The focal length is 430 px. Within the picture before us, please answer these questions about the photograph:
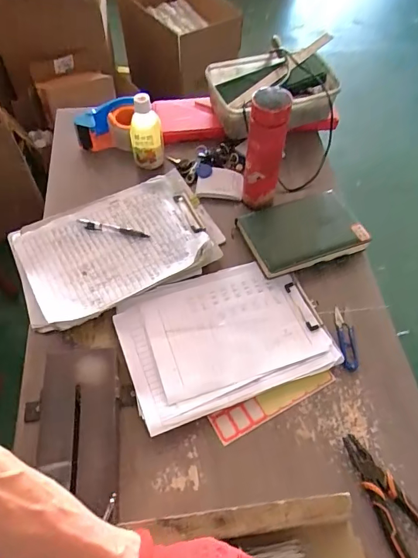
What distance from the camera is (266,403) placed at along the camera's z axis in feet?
2.025

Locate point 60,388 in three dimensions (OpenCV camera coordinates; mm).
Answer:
(-208, 153, 594)

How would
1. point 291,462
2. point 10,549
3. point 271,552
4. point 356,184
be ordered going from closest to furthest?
point 10,549, point 271,552, point 291,462, point 356,184

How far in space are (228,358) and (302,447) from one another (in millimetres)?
161

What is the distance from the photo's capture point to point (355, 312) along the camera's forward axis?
0.674 m

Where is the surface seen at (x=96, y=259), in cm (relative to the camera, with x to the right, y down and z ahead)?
(-19.4, -3.3, 73.2)

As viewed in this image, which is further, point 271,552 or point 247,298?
point 247,298

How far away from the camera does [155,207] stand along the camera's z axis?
2.537 feet

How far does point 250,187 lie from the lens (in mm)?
764

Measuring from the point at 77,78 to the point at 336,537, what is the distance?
146.8 cm

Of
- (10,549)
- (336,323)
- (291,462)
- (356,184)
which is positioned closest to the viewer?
(10,549)

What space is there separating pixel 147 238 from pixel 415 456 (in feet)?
1.714

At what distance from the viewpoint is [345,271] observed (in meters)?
0.713

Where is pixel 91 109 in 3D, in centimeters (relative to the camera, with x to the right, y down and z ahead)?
(-23.4, -33.7, 84.9)

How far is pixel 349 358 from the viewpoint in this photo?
2.124ft

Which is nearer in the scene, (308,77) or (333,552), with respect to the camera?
(333,552)

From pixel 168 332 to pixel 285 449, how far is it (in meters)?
0.239

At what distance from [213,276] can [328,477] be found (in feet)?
1.133

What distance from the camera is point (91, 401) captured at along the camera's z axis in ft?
1.902

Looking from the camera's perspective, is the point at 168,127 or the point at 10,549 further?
the point at 168,127

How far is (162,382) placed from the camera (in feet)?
2.029

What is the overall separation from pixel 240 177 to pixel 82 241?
1.020 feet

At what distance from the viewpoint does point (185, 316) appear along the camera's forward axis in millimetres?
675
